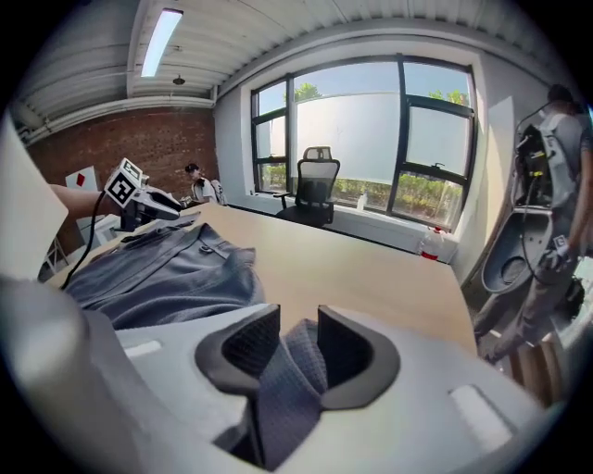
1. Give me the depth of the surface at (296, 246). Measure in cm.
29.4 cm
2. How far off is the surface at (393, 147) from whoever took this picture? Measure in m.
1.347 m
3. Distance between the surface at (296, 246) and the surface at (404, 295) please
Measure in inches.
8.5 in
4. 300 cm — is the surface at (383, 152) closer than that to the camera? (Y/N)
Y
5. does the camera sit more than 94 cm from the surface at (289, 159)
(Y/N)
Y
